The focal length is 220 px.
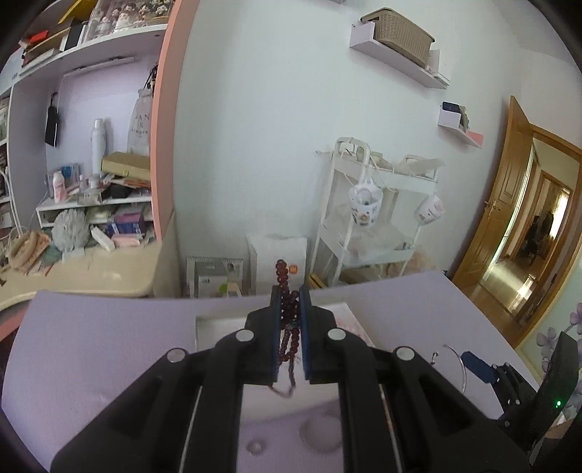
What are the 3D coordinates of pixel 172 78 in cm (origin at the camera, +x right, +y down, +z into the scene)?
(-32.9, -44.6, 44.5)

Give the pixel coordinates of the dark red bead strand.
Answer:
(288,313)

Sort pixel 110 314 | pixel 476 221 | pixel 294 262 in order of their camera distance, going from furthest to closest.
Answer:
pixel 476 221
pixel 294 262
pixel 110 314

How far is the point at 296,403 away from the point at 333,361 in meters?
0.269

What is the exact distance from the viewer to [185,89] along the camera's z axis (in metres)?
0.560

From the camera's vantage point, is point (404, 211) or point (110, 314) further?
point (404, 211)

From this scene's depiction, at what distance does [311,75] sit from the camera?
2.163ft

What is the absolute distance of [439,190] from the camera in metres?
1.179

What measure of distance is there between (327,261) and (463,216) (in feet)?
4.513

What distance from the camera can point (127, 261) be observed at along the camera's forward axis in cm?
45.3

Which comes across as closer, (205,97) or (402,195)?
(205,97)

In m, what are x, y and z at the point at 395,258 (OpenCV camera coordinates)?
(0.430, 0.086, 0.840)

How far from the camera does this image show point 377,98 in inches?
30.29

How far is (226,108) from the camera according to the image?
2.113 feet

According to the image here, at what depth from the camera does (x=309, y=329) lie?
3.36 inches

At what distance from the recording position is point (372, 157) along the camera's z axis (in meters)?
0.619

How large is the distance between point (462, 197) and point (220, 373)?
6.128ft

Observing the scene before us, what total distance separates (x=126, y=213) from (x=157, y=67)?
47.5 centimetres
